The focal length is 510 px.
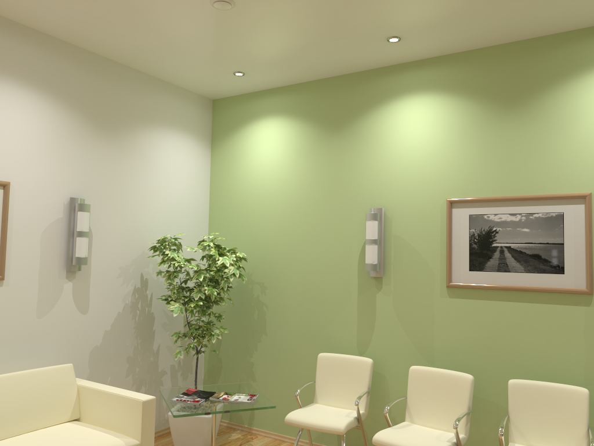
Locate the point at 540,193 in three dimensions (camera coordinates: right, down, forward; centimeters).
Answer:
(176, -21, 372)

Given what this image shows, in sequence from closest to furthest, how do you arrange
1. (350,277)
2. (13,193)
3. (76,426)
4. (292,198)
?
1. (76,426)
2. (13,193)
3. (350,277)
4. (292,198)

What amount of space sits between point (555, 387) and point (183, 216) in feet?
11.5

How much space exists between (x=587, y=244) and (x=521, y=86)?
1247mm

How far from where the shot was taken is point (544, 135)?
3.73m

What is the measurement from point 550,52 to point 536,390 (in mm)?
2398

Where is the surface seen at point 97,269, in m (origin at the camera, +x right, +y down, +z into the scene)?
(-1.66, 0.39, 4.28)

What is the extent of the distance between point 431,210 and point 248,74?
2059 mm

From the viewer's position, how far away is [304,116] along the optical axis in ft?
15.9

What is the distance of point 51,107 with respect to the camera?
156 inches

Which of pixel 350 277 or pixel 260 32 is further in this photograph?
pixel 350 277

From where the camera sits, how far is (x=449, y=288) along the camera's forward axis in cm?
402

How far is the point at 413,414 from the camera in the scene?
3827 millimetres

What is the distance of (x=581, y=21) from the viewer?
3545 mm

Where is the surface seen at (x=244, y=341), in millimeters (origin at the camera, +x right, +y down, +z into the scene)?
(-517, 1169, 5068)

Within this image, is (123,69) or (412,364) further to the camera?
(123,69)

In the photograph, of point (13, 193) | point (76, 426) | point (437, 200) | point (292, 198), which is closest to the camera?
point (76, 426)

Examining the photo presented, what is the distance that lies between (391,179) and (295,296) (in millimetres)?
1401

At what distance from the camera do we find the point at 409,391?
12.8 feet

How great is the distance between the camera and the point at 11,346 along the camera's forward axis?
12.0 ft

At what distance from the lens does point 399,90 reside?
4.36 metres

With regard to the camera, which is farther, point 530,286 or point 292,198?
point 292,198

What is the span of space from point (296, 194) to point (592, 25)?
2661 millimetres
